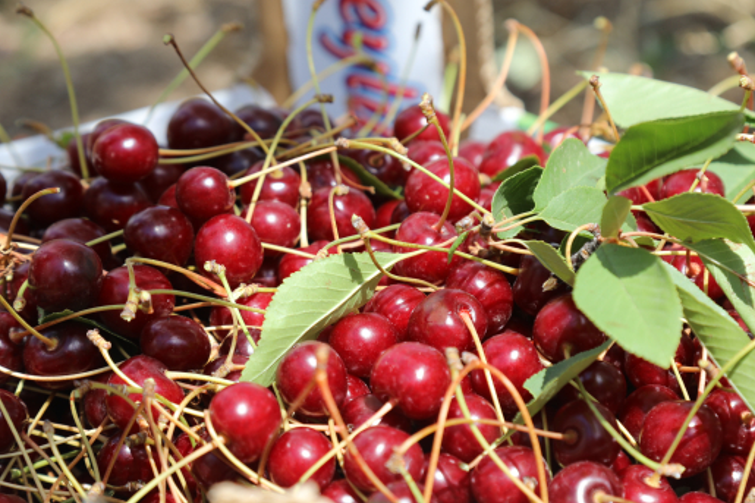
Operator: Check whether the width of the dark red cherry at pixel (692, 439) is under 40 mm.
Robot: yes
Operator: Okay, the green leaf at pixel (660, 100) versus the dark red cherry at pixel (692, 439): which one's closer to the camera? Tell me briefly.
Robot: The dark red cherry, it seems.
